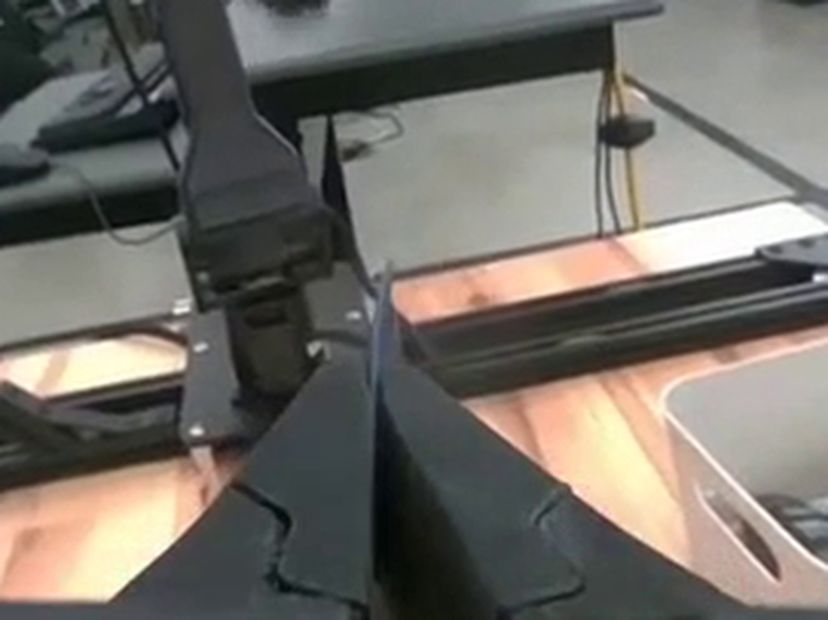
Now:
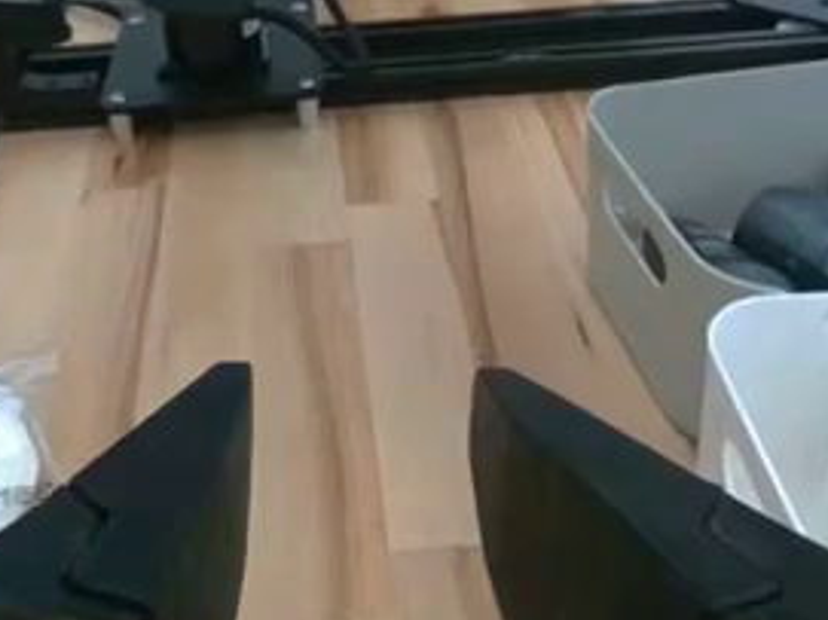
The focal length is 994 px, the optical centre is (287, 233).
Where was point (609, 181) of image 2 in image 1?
[698, 474]
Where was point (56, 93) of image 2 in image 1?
[136, 432]
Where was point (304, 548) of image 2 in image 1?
out of view
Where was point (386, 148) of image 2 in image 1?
hidden
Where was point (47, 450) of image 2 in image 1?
out of view
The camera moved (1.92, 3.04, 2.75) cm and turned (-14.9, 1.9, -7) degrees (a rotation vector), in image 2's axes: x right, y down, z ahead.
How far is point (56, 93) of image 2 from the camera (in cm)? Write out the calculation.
Match in image 1: (136, 432)
Lens distortion: small
Without the rotation = (136, 432) rotated by (14.9, -1.9, 7) degrees = (97, 150)
Parallax in y = 150 − 93 = 57 px
Pixels from centre = 150 − 233 = -83 px
Depth = (focal length × move down − pixels from centre × move ahead) / parallax = (994 × 3.04 − (-83) × 2.75) / 57 = (3021.76 − (-228.25)) / 57 = 3250.01 / 57 = 57.0 cm
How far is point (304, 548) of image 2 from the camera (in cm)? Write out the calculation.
Match in image 1: out of view, so can't triangulate
Estimated depth ≈ 33.3 cm
